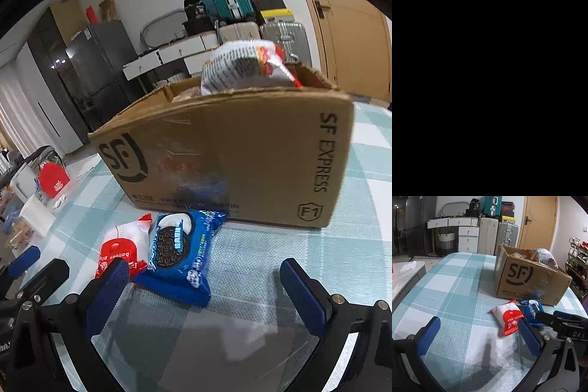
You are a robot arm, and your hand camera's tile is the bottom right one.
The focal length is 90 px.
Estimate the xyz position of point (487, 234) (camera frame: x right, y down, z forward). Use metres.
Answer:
(-0.016, -0.990, 1.334)

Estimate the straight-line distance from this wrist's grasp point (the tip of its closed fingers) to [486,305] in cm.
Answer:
7.7

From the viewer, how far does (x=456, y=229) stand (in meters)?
1.372

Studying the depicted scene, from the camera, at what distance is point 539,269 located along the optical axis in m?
0.171

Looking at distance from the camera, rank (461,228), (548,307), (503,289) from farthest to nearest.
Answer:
(461,228) > (548,307) > (503,289)

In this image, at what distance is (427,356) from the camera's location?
9.5 centimetres

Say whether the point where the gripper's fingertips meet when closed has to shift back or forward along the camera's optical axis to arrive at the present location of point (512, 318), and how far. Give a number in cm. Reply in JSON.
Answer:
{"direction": "forward", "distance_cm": 3.1}

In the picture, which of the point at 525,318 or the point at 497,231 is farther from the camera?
the point at 497,231

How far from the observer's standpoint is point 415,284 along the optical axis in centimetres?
41.4

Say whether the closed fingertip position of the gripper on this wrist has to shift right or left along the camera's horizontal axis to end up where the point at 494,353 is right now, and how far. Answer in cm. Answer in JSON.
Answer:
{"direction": "right", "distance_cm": 2.5}

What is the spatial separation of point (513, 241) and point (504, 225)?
1.082ft

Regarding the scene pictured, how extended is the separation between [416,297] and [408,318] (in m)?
0.064

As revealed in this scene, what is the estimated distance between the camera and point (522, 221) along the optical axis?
5.034ft

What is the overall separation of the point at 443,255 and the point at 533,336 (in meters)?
1.886

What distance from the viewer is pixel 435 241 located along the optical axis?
143.9cm

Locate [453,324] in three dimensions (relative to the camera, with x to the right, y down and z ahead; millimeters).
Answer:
(-66, 56, 155)

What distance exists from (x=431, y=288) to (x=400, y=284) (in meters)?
0.313

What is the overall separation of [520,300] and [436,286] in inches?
8.97

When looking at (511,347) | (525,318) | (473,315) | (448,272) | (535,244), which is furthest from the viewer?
(535,244)

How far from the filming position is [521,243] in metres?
1.913

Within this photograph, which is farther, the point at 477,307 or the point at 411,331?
the point at 477,307

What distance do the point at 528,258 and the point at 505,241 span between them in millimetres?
1362

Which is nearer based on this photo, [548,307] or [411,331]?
[411,331]

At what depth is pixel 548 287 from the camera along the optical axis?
0.196 meters

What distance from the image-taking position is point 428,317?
150mm

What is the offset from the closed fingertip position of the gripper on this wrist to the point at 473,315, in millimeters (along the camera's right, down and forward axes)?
(-16, 13, 49)

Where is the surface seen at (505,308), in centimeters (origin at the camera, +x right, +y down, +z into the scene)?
(3.0, 2.8, 17.8)
